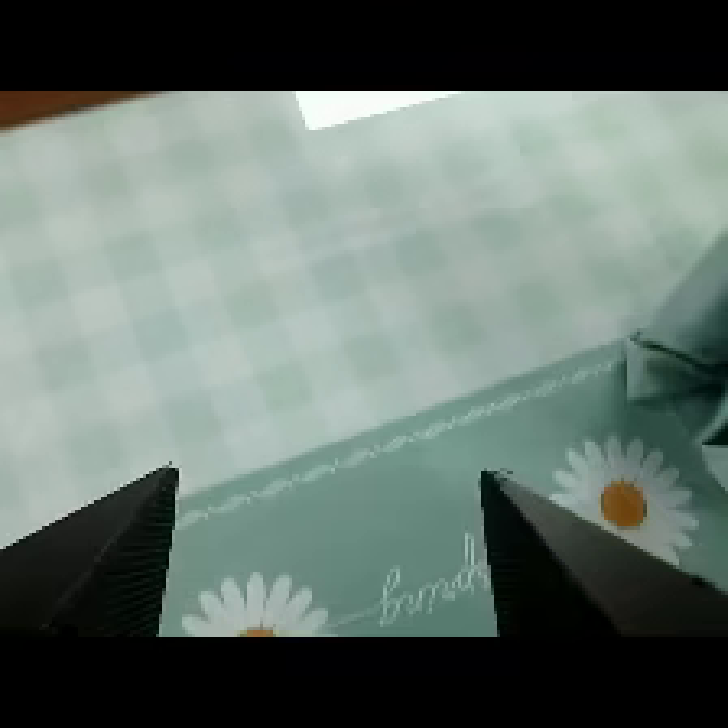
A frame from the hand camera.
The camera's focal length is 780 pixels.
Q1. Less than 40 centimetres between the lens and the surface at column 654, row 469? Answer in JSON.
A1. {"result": false}

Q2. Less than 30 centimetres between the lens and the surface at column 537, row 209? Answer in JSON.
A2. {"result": false}

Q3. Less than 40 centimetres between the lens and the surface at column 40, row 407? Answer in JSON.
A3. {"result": false}

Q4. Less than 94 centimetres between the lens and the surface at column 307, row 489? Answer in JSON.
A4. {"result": true}

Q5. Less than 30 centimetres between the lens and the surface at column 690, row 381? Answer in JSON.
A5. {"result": false}

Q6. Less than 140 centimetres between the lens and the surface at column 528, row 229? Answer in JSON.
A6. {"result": true}

